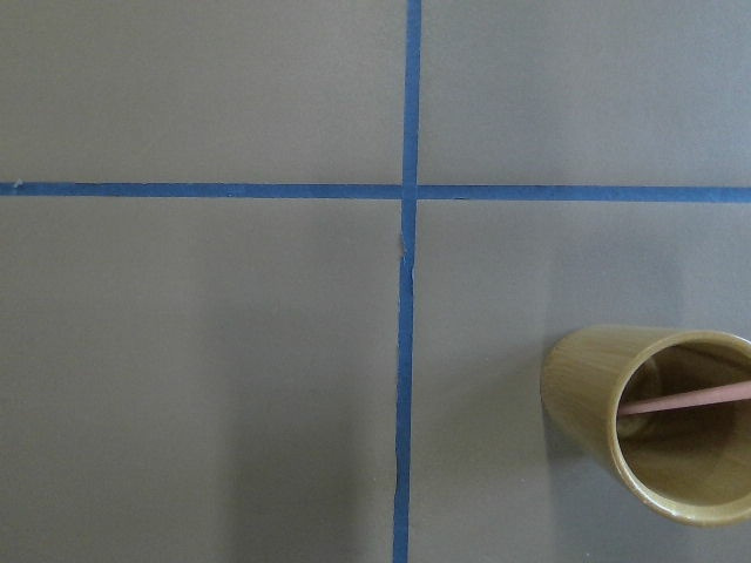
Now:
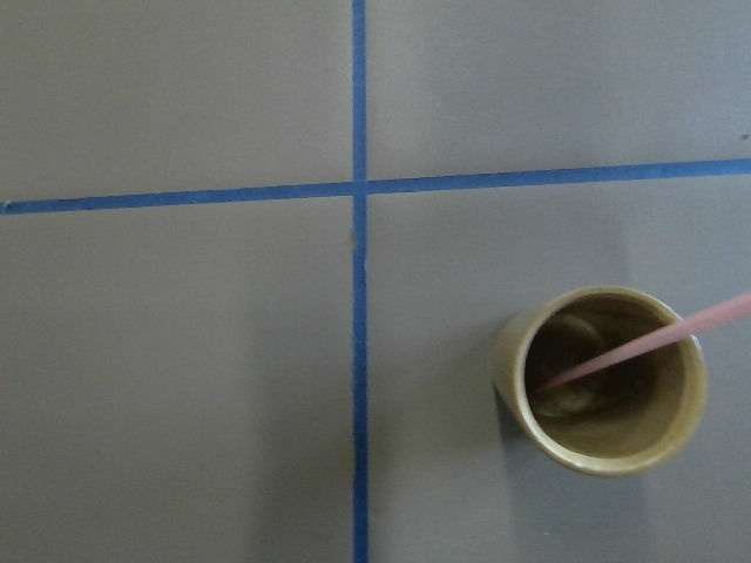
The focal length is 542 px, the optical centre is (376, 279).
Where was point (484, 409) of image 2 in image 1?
[529, 429]
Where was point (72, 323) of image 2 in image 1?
[90, 320]
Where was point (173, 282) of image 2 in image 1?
[204, 281]
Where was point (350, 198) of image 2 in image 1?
[398, 202]
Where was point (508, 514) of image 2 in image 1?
[549, 534]
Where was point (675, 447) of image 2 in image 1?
out of view
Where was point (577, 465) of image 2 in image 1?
[673, 513]
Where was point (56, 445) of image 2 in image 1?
[71, 450]
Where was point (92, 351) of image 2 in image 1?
[112, 351]
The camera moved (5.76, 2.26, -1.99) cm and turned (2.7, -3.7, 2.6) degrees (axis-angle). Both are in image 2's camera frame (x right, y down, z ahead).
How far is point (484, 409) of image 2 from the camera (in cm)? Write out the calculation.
Match in image 1: (529, 429)
Lens distortion: small
Corrected for the turn = (529, 429) rotated by (-2.7, 3.7, -2.6) degrees = (578, 452)
Disparity in x = 578 − 484 = 94 px
Pixels from centre = 578 − 376 = 202 px
Depth = (focal length × move right − pixels from centre × move ahead) / disparity = (542 × 5.76 − 202 × (-1.99)) / 94 = (3121.92 − (-401.98)) / 94 = 3523.9 / 94 = 37.5 cm
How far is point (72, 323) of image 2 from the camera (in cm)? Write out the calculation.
Match in image 1: (90, 320)
Lens distortion: small
Corrected for the turn = (90, 320) rotated by (-2.7, 3.7, -2.6) degrees = (135, 356)
Disparity in x = 135 − 72 = 63 px
Pixels from centre = 135 − 376 = -241 px
Depth = (focal length × move right − pixels from centre × move ahead) / disparity = (542 × 5.76 − (-241) × (-1.99)) / 63 = (3121.92 − 479.59) / 63 = 2642.33 / 63 = 41.9 cm
